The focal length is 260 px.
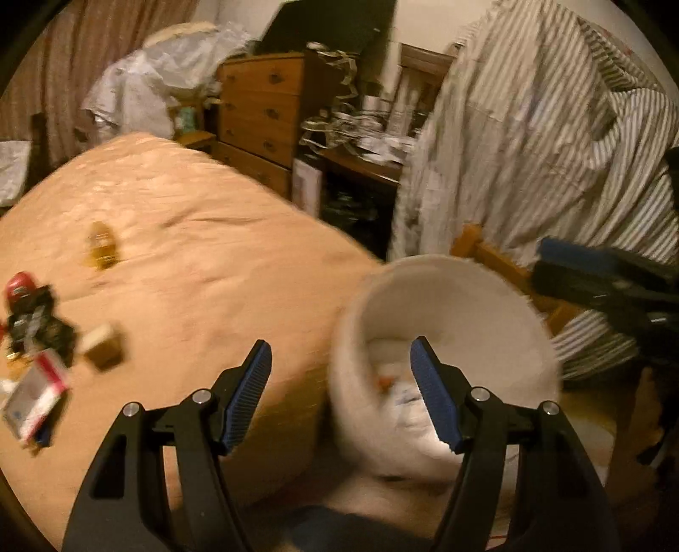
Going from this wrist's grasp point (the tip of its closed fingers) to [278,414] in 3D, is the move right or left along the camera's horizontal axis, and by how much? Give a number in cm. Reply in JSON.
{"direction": "left", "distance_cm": 6.3}

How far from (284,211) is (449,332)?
0.33m

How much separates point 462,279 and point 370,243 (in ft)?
2.21

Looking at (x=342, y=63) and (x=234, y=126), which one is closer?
(x=342, y=63)

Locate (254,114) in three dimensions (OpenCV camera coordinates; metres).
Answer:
(-0.508, -0.972, 1.224)

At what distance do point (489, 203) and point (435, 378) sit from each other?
2.558 feet

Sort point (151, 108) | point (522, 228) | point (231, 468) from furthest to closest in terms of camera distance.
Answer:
1. point (151, 108)
2. point (522, 228)
3. point (231, 468)

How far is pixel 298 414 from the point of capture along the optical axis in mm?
246

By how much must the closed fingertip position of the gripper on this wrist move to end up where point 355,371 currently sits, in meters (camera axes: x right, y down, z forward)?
(0.011, 0.042, 0.083)

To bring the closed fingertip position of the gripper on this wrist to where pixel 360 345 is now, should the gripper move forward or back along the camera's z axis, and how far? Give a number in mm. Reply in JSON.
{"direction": "forward", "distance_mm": 102}

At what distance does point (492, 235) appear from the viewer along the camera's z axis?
2.382 feet

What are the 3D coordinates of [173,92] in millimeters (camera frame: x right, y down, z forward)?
(-1238, -1390, 1223)

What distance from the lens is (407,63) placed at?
0.91 m

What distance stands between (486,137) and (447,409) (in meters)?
0.80

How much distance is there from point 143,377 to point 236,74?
5.706 ft

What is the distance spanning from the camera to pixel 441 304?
37.7cm

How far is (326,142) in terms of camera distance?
104.6 cm

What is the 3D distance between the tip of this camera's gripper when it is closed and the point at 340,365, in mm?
104

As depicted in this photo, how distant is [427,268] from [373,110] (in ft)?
3.81

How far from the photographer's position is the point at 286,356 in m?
0.24

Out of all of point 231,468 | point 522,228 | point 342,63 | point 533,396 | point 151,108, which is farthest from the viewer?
point 151,108

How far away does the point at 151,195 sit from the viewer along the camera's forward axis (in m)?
0.41

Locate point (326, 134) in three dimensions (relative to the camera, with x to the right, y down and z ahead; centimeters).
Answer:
(-6.9, -65.8, 103.4)

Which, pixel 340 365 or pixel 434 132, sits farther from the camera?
pixel 434 132

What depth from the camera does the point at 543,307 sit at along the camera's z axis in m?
0.40

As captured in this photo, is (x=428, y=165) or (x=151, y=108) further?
(x=151, y=108)

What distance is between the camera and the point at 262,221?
14.75 inches
